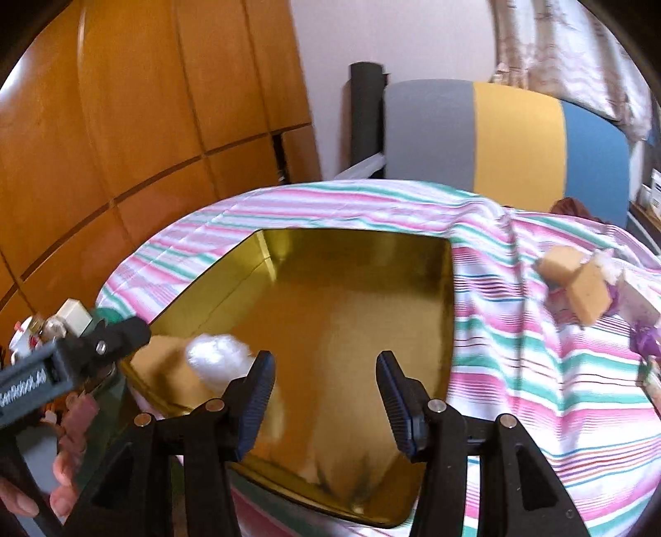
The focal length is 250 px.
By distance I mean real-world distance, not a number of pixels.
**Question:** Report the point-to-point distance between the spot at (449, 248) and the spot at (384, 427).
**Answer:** 19.6 cm

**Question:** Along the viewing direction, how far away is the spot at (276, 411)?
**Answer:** 18.9 cm

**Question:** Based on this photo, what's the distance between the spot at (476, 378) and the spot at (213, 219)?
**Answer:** 64.9 cm

